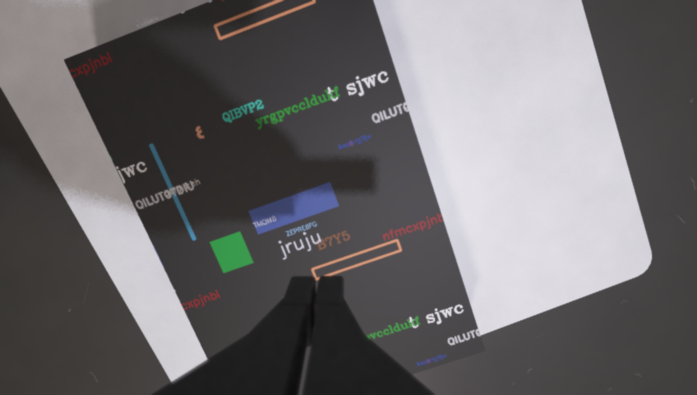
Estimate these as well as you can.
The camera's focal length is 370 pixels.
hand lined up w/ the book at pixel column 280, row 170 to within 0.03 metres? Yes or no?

No

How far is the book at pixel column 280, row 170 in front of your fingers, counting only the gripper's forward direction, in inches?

About 3.5 inches

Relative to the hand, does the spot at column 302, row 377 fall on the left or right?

Left

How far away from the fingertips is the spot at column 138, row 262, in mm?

About 176 millimetres

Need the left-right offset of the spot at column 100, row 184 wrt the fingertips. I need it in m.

Left 0.145 metres

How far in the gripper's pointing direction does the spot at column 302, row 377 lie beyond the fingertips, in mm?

About 88 millimetres

